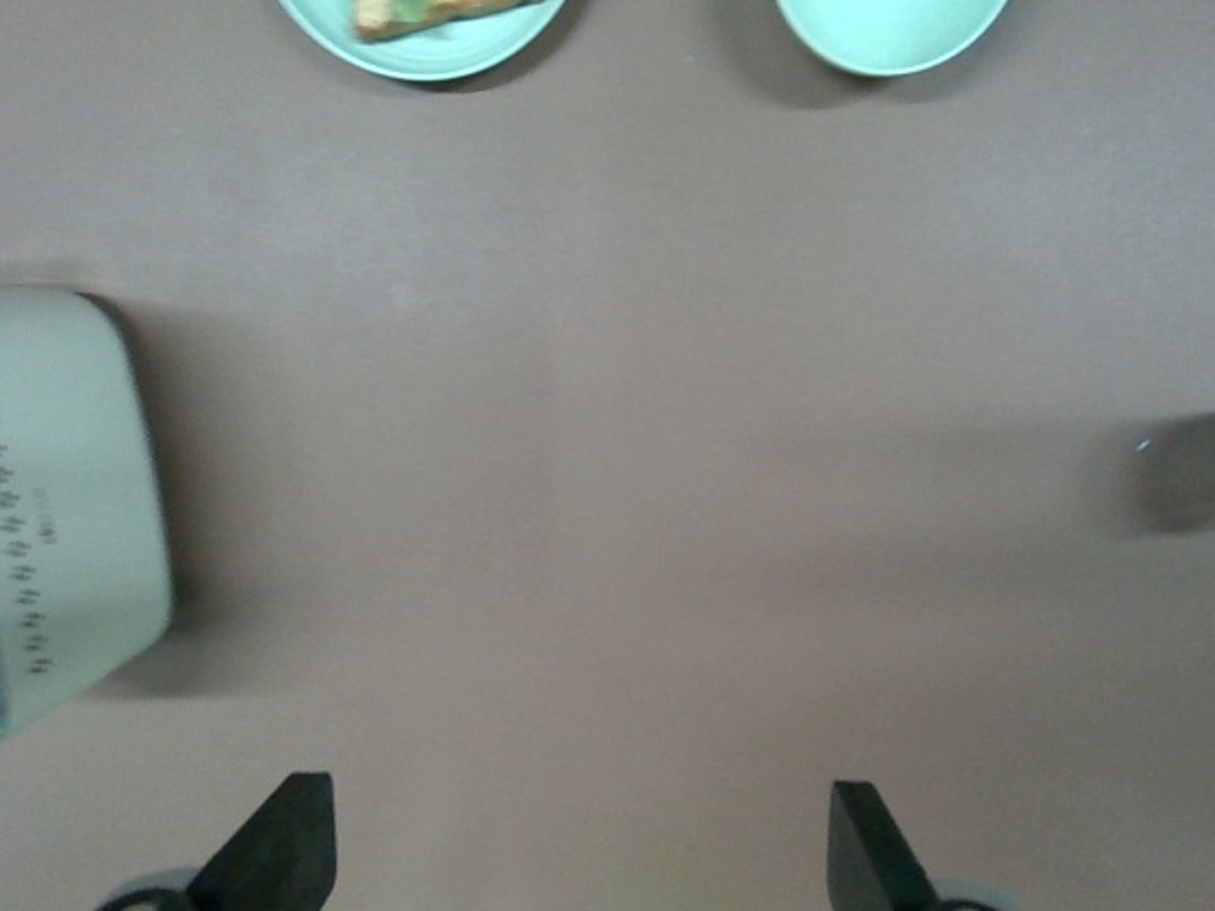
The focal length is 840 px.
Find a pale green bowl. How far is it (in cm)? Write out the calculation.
Position in the image: (873, 27)
Opposite edges: (793, 27), (988, 27)
Apparent span = 988 − 793 = 195 px
Real span ≈ 10.4 cm
Distance from the camera = focal length × real span / apparent span = 840 × 10.4 / 195 = 44.8 cm
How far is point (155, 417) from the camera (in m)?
0.567
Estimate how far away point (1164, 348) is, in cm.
53.7
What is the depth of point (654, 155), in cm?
51.9
